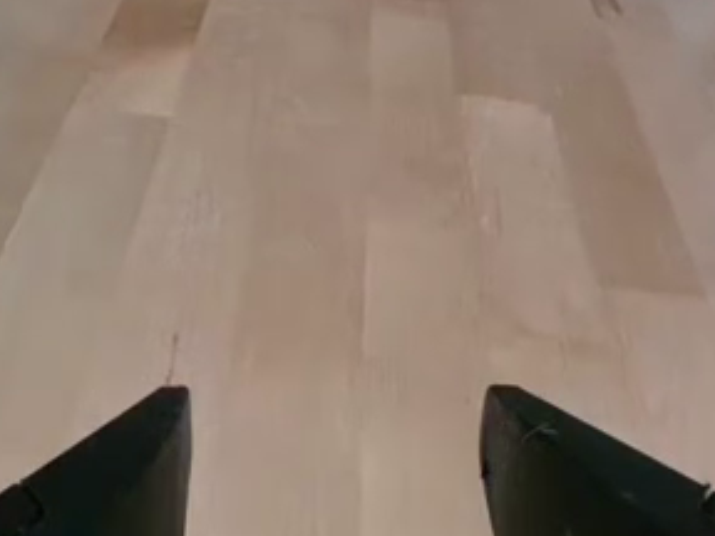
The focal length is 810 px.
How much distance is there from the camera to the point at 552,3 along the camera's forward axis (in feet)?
1.720

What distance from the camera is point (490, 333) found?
0.309 metres

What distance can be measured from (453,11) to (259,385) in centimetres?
30.9

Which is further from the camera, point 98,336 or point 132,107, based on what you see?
point 132,107

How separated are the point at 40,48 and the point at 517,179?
0.803 ft

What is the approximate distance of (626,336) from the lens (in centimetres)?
32.1

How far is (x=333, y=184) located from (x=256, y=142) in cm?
4.3

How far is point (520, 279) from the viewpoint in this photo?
33.4 cm

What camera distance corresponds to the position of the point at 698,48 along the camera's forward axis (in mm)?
513

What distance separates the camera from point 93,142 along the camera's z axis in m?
0.349

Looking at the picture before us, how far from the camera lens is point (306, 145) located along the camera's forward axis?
37.4 cm

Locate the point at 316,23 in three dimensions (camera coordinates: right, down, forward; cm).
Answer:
(-2.4, -13.8, 45.9)

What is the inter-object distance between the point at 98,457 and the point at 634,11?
531 millimetres

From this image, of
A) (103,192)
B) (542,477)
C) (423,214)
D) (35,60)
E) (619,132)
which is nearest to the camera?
(542,477)

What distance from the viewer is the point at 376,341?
0.973 feet

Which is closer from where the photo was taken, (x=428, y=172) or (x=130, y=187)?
(x=130, y=187)

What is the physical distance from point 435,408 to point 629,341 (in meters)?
0.090

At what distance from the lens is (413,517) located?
9.73 inches

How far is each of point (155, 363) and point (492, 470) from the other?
0.189 m

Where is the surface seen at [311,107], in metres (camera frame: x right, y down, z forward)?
(-0.024, -0.078, 0.397)

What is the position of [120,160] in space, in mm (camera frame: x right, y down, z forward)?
(-104, -47, 344)

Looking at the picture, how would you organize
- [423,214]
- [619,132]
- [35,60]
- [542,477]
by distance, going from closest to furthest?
1. [542,477]
2. [423,214]
3. [35,60]
4. [619,132]

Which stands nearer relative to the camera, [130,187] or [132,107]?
[130,187]
